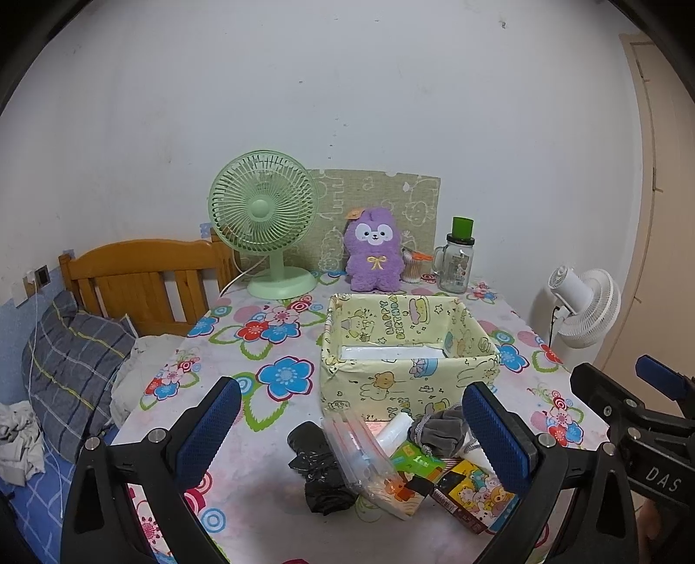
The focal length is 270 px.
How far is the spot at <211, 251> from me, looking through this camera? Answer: 67.4 centimetres
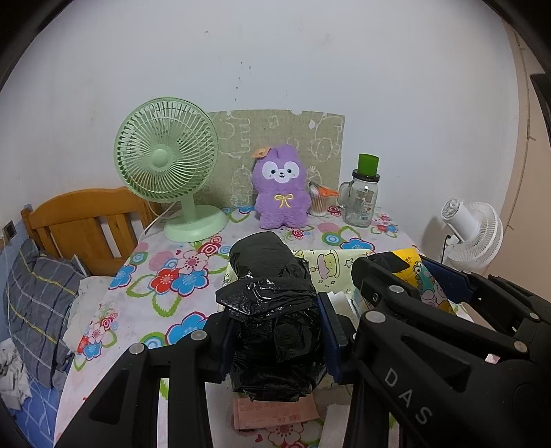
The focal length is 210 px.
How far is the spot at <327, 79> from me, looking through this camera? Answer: 43.9 centimetres
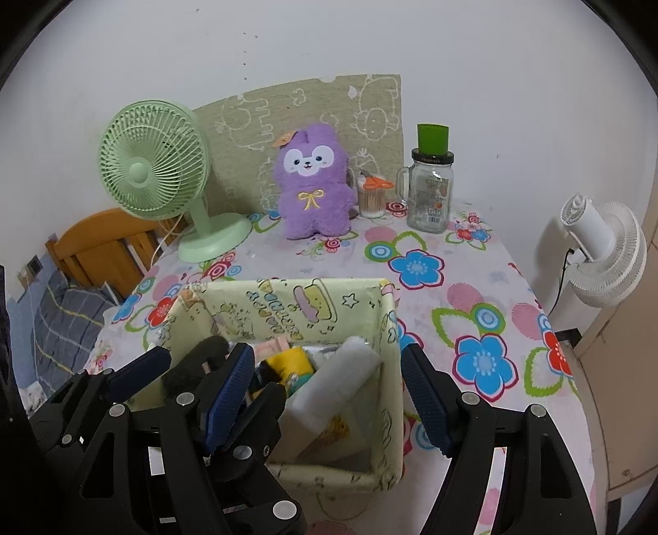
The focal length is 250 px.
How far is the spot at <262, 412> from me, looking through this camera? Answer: 9.1 centimetres
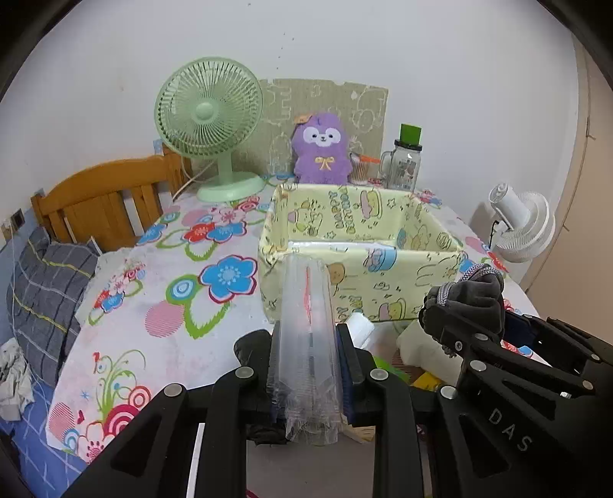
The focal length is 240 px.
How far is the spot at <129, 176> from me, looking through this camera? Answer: 54.3 centimetres
